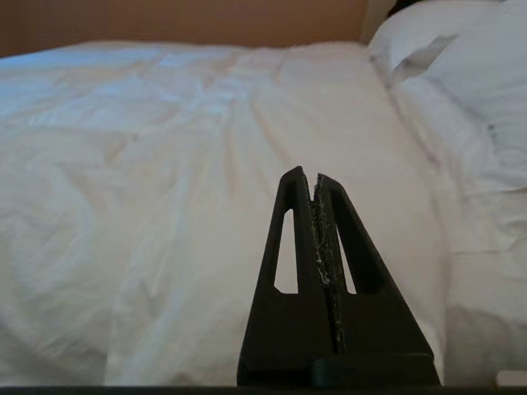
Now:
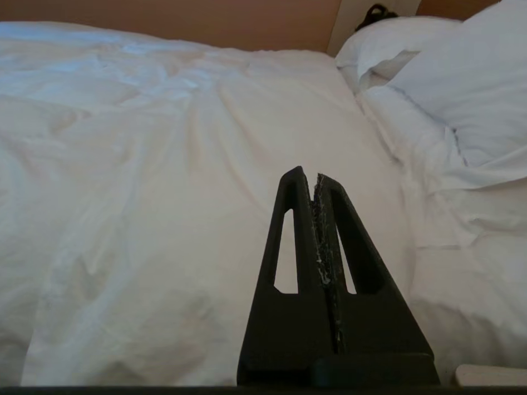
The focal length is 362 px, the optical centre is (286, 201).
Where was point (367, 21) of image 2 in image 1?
[399, 5]
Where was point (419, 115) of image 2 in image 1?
[455, 110]
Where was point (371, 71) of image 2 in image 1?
[405, 61]
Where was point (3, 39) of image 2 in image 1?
[58, 66]
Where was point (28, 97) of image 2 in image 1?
[84, 126]
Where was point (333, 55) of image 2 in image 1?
[365, 44]
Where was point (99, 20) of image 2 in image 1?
[138, 31]
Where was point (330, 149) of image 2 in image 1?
[362, 162]
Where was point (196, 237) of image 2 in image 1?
[240, 261]
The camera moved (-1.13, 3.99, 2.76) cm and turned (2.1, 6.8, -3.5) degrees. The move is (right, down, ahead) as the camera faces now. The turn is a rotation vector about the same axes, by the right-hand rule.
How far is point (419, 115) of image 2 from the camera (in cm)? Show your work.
Match in image 1: (455, 110)
Lens distortion: small
Corrected for the turn = (455, 110) rotated by (-2.1, -6.8, 3.5) degrees = (409, 136)
Parallax in y = 136 − 115 = 21 px
Pixels from centre = 136 − 201 = -65 px
Depth = (focal length × move down − pixels from centre × move ahead) ÷ parallax = (362 × 3.99 − (-65) × 2.76) ÷ 21 = (1444.38 − (-179.4)) ÷ 21 = 1623.78 ÷ 21 = 77.3 cm
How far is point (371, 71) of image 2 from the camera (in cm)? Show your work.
Match in image 1: (405, 61)
Lens distortion: small
Corrected for the turn = (405, 61) rotated by (-2.1, -6.8, 3.5) degrees = (365, 86)
Parallax in y = 86 − 71 = 15 px
Pixels from centre = 86 − 201 = -115 px
Depth = (focal length × move down − pixels from centre × move ahead) ÷ parallax = (362 × 3.99 − (-115) × 2.76) ÷ 15 = (1444.38 − (-317.4)) ÷ 15 = 1761.78 ÷ 15 = 117.5 cm
